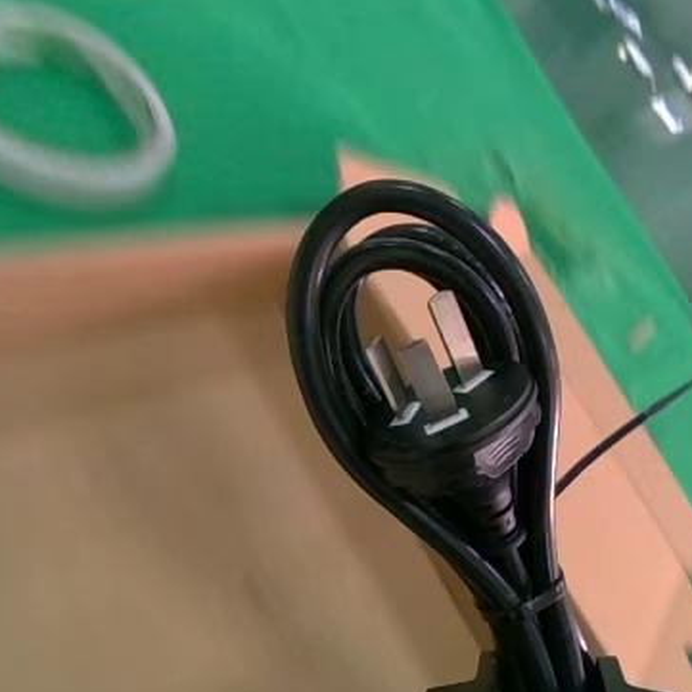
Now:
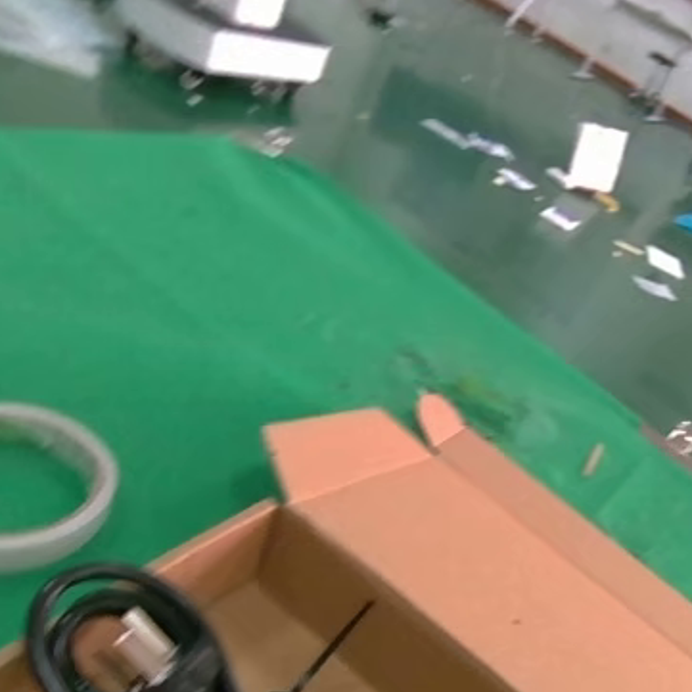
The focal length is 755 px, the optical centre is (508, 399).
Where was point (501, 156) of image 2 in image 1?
[633, 30]
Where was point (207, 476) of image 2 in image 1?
[265, 191]
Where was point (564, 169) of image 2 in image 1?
[689, 67]
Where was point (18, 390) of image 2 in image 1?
[96, 25]
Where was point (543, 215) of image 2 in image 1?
[653, 106]
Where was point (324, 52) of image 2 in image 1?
out of view
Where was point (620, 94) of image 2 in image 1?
out of view
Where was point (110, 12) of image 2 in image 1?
out of view
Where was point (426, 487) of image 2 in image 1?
hidden
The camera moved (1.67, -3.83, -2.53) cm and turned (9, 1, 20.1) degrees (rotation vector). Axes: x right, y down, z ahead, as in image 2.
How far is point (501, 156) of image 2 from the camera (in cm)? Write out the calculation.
Match in image 1: (633, 30)
Lens distortion: small
With the camera's turn undone = (633, 30) rotated by (-9, -1, -20.1) degrees = (506, 149)
Disparity in y = 149 - 156 = -7 px, too small to triangulate
Estimated depth ≈ 392.2 cm
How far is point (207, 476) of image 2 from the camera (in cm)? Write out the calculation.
Match in image 1: (265, 191)
Lens distortion: small
With the camera's turn undone = (265, 191) rotated by (-9, -1, -20.1) degrees = (220, 407)
Disparity in y = 407 - 476 = -69 px
Pixels from centre = 407 - 399 = 8 px
Depth = (focal length × move down - pixels from centre × move ahead) / disparity = (755 × (-3.83) - 8 × (-2.53)) / (-69) = (-2891.65 - (-20.24)) / (-69) = -2871.41 / (-69) = 41.6 cm
